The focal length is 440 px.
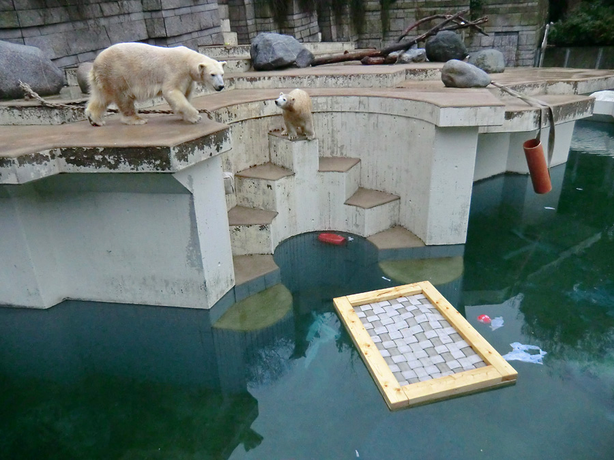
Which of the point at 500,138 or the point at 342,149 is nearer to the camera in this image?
the point at 342,149

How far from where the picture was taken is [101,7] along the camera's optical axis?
767 centimetres

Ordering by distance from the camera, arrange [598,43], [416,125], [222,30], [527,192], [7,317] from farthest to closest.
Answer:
[598,43]
[222,30]
[527,192]
[416,125]
[7,317]

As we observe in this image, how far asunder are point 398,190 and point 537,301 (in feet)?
7.57

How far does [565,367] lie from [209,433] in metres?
3.01

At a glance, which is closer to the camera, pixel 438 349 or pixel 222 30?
pixel 438 349

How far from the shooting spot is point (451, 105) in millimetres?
4852

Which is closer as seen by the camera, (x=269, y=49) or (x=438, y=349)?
(x=438, y=349)

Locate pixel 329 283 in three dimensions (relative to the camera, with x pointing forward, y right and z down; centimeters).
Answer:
(518, 26, 63)

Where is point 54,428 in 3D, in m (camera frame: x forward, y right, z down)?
(3.29, -1.89, 1.49)

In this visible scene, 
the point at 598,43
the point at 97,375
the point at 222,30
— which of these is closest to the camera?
the point at 97,375

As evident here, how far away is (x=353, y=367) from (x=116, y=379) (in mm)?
2055

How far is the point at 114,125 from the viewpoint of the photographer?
169 inches

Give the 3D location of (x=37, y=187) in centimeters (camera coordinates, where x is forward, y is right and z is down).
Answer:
(418, -257, -40)

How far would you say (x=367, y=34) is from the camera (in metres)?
15.6

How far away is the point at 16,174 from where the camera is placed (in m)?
3.40

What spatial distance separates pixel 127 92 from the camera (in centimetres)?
403

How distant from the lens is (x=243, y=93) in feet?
22.9

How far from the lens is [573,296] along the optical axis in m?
4.71

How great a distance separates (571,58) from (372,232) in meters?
15.6

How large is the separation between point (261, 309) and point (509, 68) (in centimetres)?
920

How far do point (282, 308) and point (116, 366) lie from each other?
1696mm

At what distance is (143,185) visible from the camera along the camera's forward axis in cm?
400
